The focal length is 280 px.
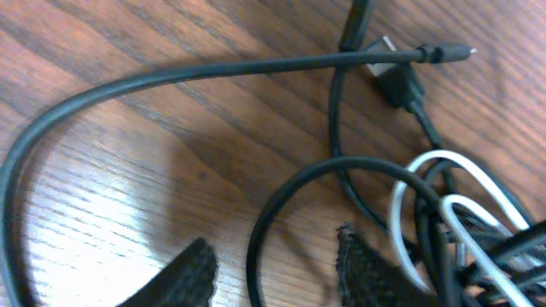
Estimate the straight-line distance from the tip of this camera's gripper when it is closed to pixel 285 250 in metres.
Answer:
0.03

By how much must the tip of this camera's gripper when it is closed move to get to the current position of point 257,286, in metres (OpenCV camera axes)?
(-0.007, 0.022, 0.019)

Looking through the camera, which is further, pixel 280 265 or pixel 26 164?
pixel 280 265

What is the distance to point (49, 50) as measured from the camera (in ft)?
0.30

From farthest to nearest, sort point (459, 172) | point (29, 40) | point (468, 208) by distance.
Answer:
1. point (459, 172)
2. point (468, 208)
3. point (29, 40)

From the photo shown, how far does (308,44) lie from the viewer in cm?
11.3

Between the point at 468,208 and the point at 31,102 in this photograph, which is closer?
the point at 31,102

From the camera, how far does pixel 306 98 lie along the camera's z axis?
115 mm

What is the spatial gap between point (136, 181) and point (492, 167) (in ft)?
0.56

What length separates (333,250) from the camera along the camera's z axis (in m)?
0.12

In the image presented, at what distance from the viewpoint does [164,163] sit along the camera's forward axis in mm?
103

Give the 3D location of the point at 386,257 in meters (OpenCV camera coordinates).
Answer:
(0.053, 0.050, 0.132)

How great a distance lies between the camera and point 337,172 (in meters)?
0.12

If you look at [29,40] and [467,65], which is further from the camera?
[467,65]

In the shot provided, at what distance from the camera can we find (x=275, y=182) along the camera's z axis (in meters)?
0.11

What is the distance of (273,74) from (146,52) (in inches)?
1.85

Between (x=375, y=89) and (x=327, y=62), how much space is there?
0.094 ft

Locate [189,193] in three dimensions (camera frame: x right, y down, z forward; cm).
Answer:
(-3.3, 1.5, 10.6)

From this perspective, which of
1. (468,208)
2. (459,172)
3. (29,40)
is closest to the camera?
(29,40)

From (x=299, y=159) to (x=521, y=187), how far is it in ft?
0.43

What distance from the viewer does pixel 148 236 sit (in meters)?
0.10

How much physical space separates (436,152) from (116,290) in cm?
14.4

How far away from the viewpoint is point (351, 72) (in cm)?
11.9

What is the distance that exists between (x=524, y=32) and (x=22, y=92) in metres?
0.22

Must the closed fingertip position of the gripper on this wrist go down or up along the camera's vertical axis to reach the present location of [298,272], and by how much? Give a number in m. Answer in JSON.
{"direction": "down", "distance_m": 0.018}

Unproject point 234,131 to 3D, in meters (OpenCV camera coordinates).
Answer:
(-0.016, -0.009, 0.108)

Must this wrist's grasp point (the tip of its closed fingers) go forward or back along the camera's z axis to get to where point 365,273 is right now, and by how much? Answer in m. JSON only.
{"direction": "back", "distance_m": 0.026}
